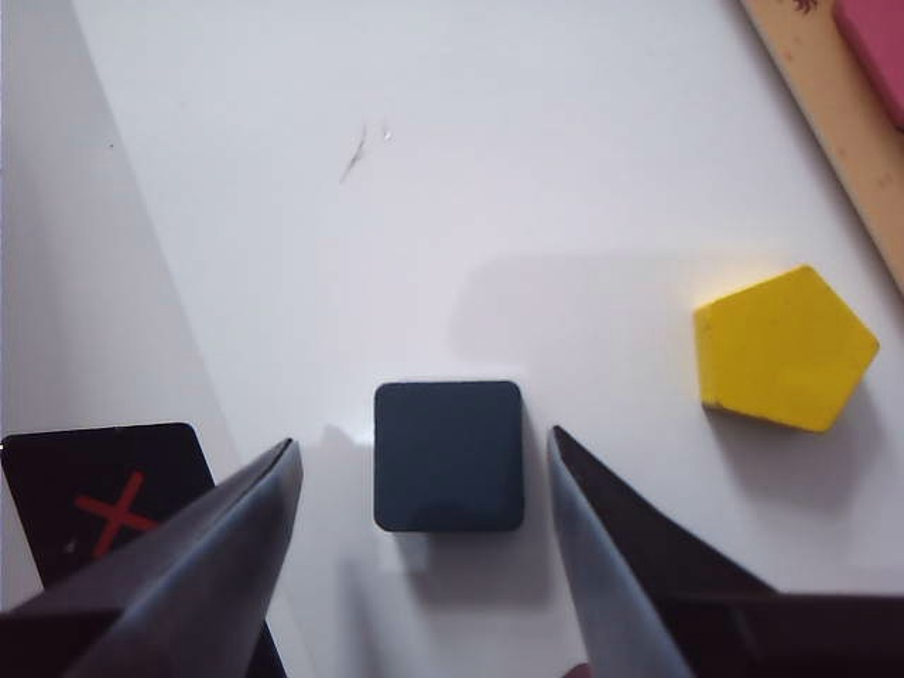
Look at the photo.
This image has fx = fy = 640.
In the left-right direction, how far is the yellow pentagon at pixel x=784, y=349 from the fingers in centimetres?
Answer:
Right: 7.6 centimeters.
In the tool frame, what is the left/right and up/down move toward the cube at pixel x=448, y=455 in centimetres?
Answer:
Right: 0.6 centimeters, down: 0.1 centimeters.
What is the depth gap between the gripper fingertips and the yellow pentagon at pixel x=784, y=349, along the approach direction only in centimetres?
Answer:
Around 0.6 centimeters.
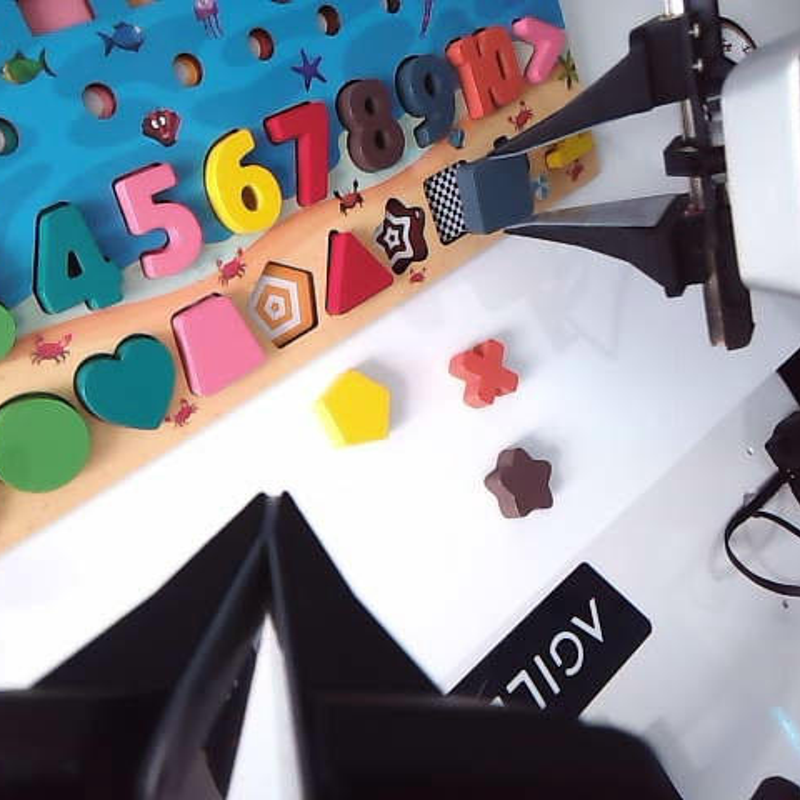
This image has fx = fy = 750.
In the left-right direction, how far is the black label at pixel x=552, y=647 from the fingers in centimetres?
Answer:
Right: 13.1 centimeters.
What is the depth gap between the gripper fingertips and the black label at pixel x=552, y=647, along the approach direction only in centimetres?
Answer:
Around 20.7 centimeters.
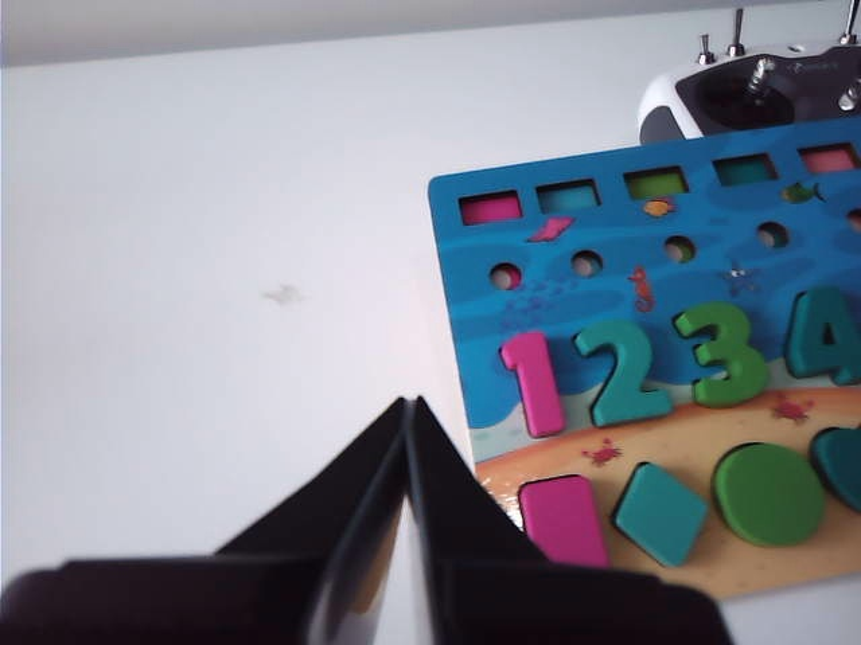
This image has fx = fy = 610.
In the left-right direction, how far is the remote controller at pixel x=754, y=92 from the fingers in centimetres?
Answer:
Right: 15.5 centimeters.
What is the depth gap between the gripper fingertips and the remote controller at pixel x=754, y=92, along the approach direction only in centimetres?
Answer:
Around 22.5 centimeters.
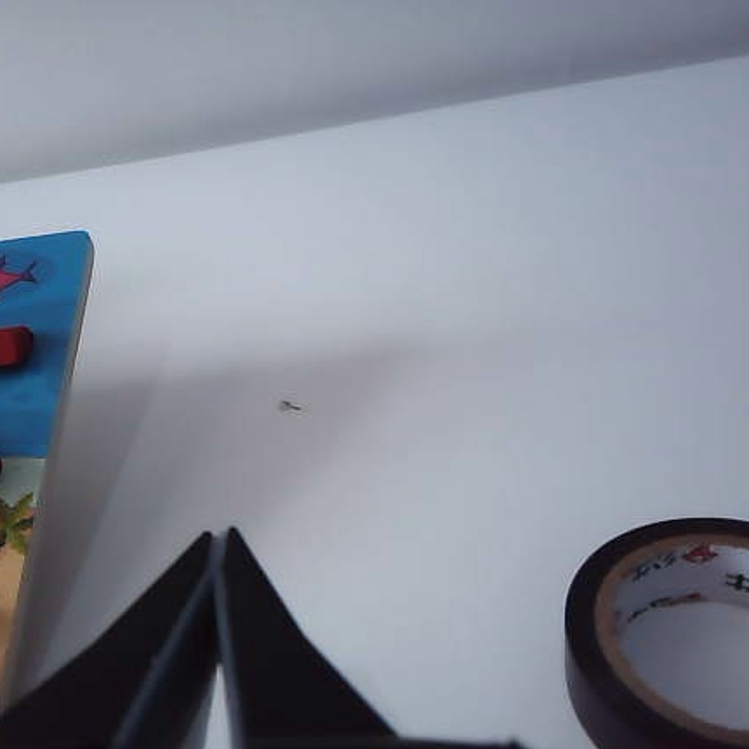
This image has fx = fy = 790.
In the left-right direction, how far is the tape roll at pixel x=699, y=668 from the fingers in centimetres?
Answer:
Right: 10.3 centimeters.
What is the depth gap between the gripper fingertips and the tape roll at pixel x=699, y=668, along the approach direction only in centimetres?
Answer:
Around 2.0 centimeters.
